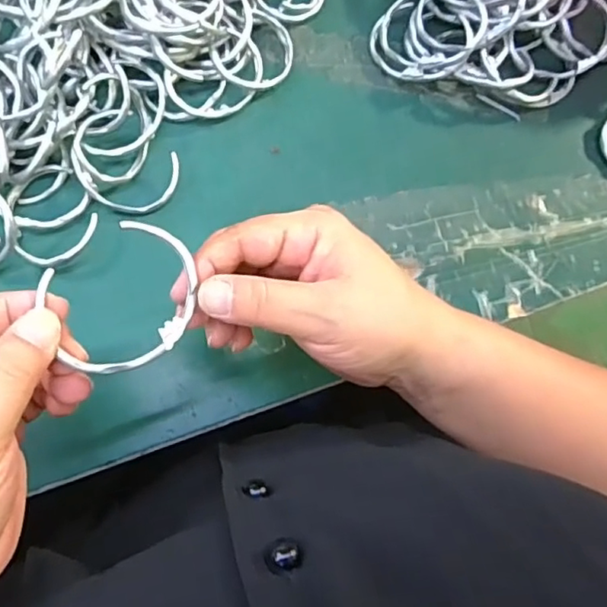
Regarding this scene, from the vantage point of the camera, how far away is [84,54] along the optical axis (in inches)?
12.88

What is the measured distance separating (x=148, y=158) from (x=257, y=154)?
71mm

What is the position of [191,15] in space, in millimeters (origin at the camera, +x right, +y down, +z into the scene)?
(-68, -176, 324)

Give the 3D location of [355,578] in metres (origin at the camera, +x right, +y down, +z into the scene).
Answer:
(0.014, 0.081, 0.190)

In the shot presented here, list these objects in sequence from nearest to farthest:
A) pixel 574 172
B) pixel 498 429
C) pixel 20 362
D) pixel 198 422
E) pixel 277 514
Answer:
pixel 20 362
pixel 277 514
pixel 498 429
pixel 198 422
pixel 574 172

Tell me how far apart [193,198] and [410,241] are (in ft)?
0.452

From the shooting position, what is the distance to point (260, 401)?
0.331 meters

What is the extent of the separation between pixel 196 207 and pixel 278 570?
218 mm

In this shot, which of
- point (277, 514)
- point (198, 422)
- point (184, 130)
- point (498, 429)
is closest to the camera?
point (277, 514)

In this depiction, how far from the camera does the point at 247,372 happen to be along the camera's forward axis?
0.334 metres

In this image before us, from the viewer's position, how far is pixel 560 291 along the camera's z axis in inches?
14.76

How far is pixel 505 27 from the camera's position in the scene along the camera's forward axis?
374 millimetres

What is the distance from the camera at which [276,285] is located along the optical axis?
0.241 metres

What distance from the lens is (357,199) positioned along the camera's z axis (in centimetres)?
37.0

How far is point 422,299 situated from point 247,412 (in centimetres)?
12.4

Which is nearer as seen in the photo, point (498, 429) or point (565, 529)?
point (565, 529)

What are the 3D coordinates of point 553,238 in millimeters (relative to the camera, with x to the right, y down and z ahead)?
(153, -44, 382)

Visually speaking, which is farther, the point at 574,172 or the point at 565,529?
the point at 574,172

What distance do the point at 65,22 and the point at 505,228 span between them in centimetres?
29.8

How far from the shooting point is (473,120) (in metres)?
0.394

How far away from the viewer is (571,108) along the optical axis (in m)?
0.404

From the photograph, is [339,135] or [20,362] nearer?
[20,362]

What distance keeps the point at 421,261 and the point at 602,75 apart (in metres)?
0.194
